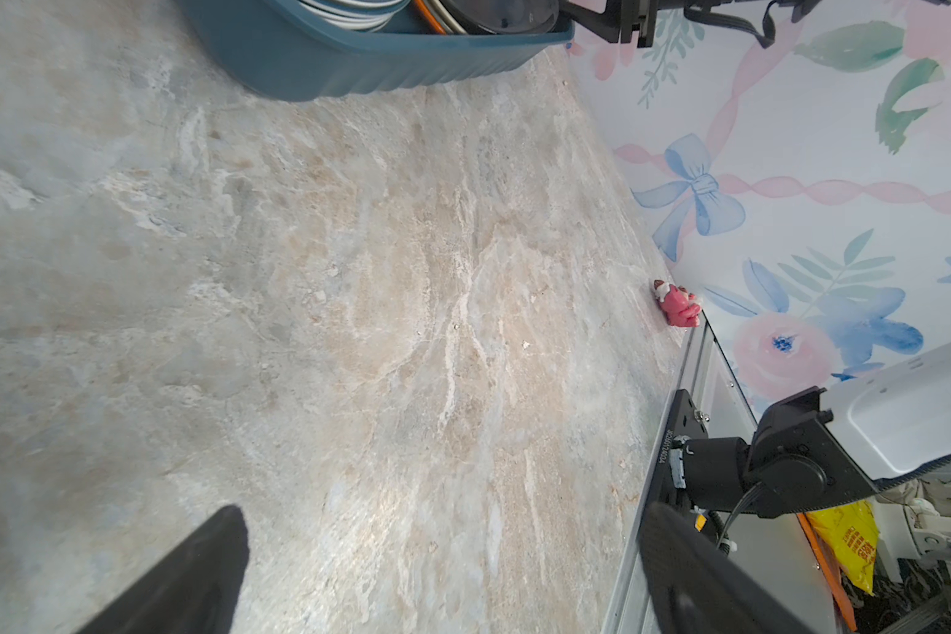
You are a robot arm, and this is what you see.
how do i move the hand so it points straight at the dark teal plastic bin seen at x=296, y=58, left/right and up/down
Don't use digits. left seven centimetres, up nine centimetres
how far till the fingertips are even with the dark teal plastic bin
Don't use digits. fifteen centimetres
